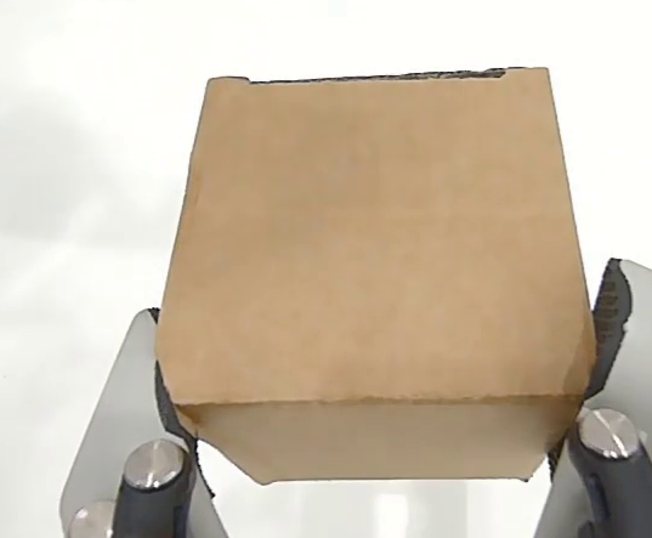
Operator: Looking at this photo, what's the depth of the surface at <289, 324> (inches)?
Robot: Roughly 4.2 in.
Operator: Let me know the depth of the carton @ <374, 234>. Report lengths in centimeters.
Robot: Roughly 11.3 cm.
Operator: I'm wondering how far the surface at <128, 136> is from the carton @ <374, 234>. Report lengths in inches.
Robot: Roughly 11.7 in.
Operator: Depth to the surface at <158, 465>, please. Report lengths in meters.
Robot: Roughly 0.089 m.
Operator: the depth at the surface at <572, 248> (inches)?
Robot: Roughly 4.1 in.
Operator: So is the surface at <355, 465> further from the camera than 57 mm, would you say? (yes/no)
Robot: Yes.
